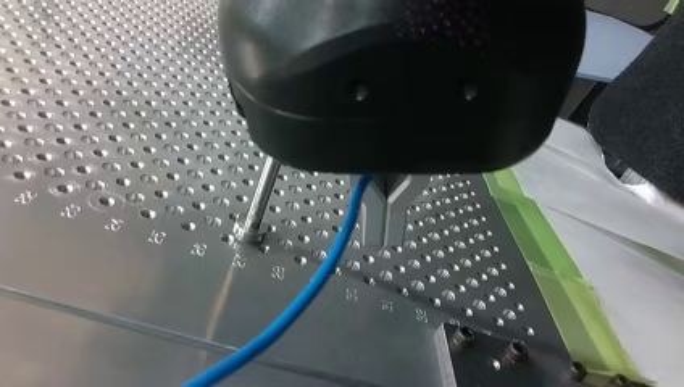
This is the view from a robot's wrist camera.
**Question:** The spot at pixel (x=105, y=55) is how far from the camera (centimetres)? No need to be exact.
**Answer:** 38 cm

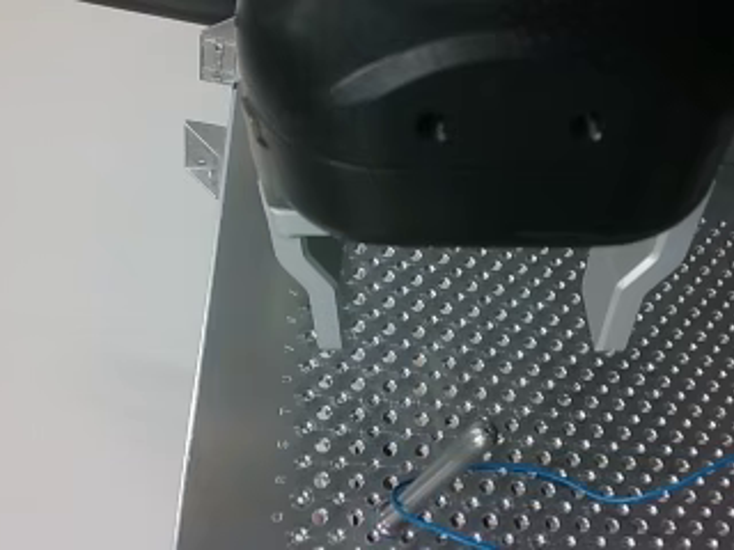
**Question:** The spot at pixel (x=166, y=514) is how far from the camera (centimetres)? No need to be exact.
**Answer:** 37 cm

